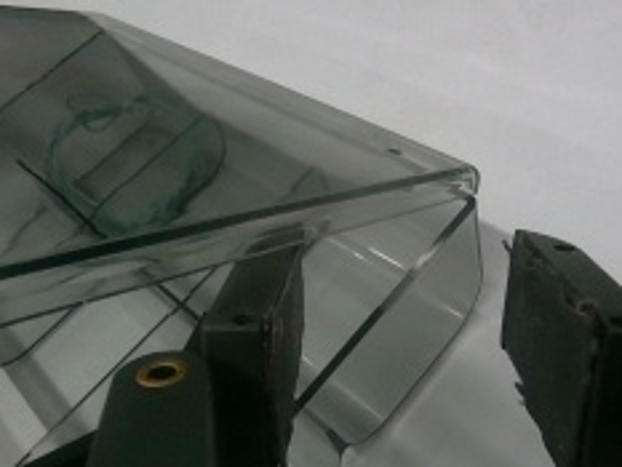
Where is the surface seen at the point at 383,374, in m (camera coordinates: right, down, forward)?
(0.020, 0.040, 0.161)

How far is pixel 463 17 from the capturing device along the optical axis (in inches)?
9.94

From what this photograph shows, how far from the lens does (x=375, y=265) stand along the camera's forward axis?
0.606 ft

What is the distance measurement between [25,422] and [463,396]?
13.7 centimetres

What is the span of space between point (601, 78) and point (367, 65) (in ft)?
0.311

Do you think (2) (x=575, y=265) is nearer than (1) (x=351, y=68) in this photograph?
Yes

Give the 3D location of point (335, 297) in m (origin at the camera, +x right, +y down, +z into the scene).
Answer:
(0.008, 0.020, 0.182)

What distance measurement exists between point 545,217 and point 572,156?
0.089 ft

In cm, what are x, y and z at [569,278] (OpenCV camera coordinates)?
(3.8, 0.7, 8.1)

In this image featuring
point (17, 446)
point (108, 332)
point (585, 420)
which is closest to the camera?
point (585, 420)

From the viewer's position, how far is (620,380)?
70 millimetres

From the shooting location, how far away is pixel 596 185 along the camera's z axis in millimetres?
179

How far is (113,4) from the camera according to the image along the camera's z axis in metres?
0.364

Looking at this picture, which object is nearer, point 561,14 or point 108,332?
point 108,332

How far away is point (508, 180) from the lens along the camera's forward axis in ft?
0.625

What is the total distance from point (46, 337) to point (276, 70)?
5.83 inches

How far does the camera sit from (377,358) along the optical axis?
0.536 feet

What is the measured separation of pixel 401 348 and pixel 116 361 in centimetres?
9.5

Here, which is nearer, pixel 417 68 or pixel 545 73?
pixel 545 73

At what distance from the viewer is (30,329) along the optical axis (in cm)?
21.3

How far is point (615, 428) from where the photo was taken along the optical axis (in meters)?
0.071

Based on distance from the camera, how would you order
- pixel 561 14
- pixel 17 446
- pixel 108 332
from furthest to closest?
1. pixel 561 14
2. pixel 108 332
3. pixel 17 446

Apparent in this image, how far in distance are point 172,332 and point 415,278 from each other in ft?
0.318
